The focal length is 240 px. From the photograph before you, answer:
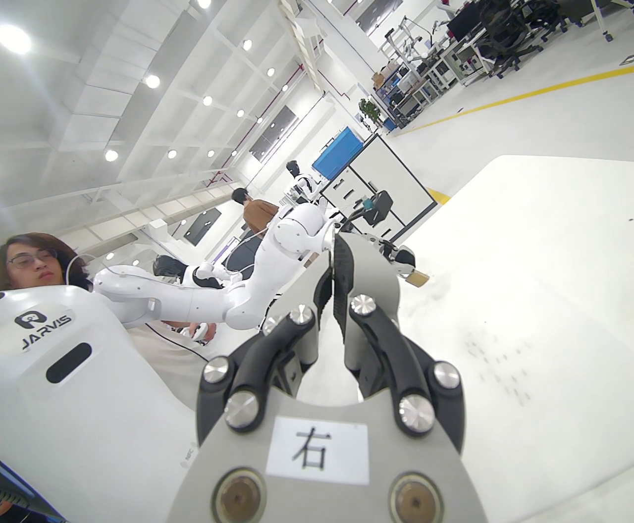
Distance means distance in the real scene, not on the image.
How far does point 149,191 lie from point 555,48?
695.9cm

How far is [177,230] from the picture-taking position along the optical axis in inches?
235.97

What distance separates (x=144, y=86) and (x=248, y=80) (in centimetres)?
249.1

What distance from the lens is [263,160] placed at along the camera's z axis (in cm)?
641.6

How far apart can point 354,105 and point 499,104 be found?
13.294 ft

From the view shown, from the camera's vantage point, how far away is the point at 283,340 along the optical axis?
0.077m

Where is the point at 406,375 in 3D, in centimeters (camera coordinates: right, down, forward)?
(2.3, 3.5, 6.5)

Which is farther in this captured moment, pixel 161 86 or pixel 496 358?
pixel 161 86

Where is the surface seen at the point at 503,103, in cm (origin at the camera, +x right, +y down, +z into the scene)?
(208.6, -168.1, 264.3)

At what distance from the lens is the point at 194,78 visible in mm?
3860

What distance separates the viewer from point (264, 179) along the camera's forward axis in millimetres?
6351

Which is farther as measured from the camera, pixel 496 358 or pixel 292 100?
pixel 292 100

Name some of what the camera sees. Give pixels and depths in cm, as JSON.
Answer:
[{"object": "lock", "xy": [416, 280], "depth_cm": 46.4}]

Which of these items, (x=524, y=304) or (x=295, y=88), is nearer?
(x=524, y=304)

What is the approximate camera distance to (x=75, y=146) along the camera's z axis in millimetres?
2956

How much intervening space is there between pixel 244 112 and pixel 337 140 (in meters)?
4.699

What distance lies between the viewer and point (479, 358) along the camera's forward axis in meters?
0.314

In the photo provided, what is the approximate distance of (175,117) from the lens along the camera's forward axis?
4.134 metres
